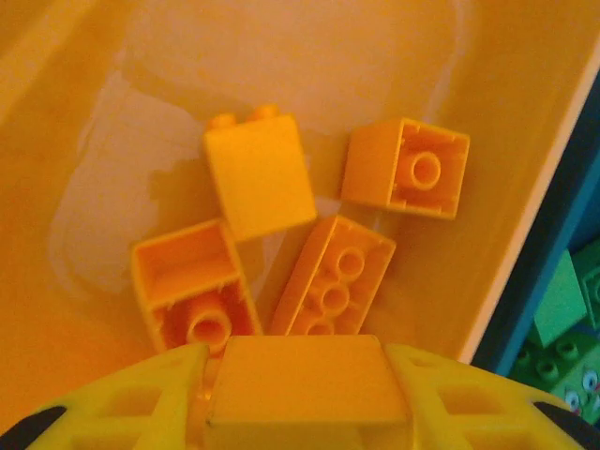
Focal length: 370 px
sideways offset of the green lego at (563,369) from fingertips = 14.0 centimetres right
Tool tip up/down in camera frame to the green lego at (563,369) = Down
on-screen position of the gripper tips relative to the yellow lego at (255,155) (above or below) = Below
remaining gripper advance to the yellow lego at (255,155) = 5.4 centimetres
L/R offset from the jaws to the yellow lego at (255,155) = 1.4 centimetres left
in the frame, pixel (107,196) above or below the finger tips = Above
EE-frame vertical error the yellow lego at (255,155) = 3.9 centimetres up
